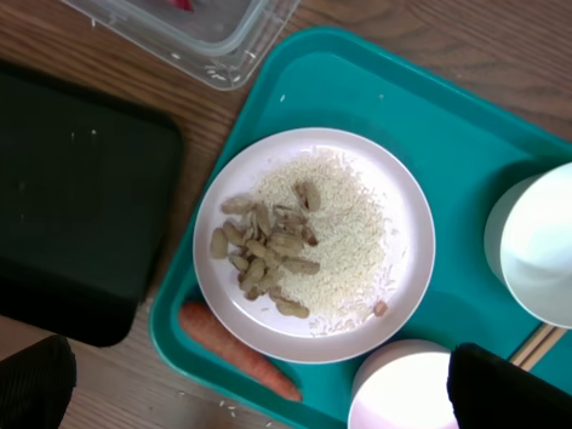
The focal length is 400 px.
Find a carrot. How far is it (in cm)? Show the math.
Pixel: (201, 325)
Opposite edges: (182, 307), (286, 398)
Size in pixels = √((286 - 182)² + (398 - 307)²) = 138 px
Actual size ≈ 11.7 cm
Distance = focal length · actual size / size in pixels = 400 · 11.7 / 138 = 33.9 cm
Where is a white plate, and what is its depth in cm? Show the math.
Pixel: (281, 335)
Opposite edges: (194, 246), (434, 246)
Size in pixels = 434 - 194 = 240 px
Actual size ≈ 18.6 cm
Distance = focal length · actual size / size in pixels = 400 · 18.6 / 240 = 31.0 cm
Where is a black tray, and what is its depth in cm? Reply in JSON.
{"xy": [28, 165], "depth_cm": 32.2}
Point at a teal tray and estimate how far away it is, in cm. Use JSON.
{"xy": [336, 84], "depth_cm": 30.5}
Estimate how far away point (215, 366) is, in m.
0.342
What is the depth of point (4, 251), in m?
0.334
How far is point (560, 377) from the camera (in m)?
0.332
